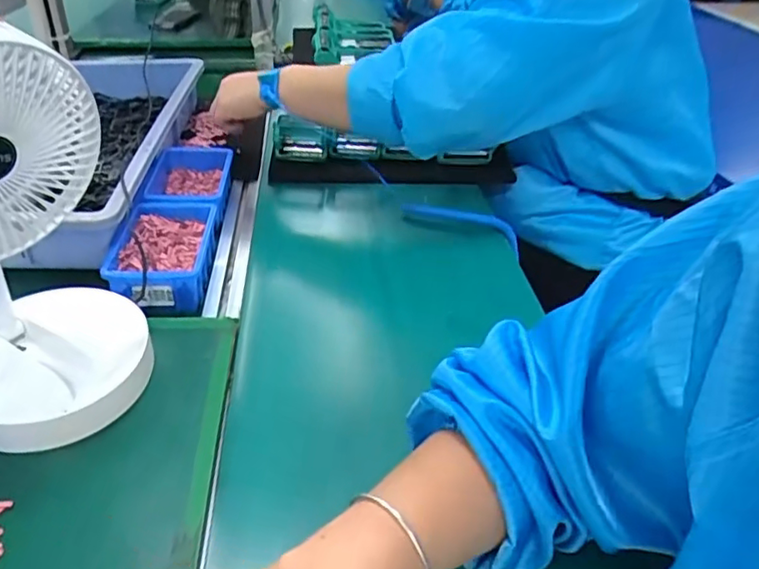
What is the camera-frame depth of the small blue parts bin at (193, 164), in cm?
75.5
